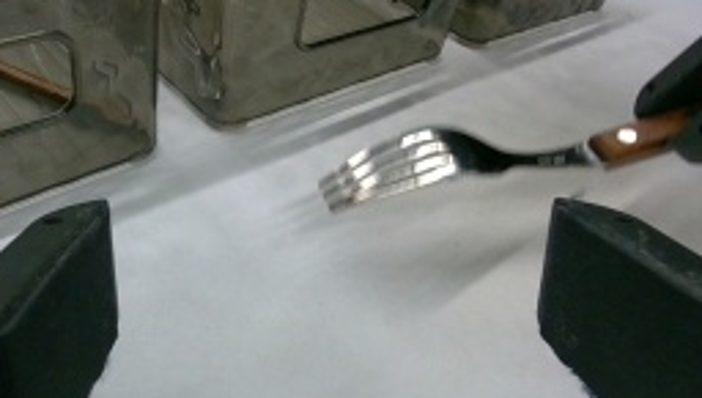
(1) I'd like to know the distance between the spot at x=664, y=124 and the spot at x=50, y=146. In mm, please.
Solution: The distance separating the spot at x=664, y=124 and the spot at x=50, y=146 is roughly 217 millimeters.
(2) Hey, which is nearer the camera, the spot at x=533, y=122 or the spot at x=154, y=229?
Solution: Weighing the spot at x=533, y=122 against the spot at x=154, y=229 for camera distance, the nearer is the spot at x=154, y=229.
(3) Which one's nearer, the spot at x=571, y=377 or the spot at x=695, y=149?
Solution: Between the spot at x=571, y=377 and the spot at x=695, y=149, the one closer to the camera is the spot at x=571, y=377.
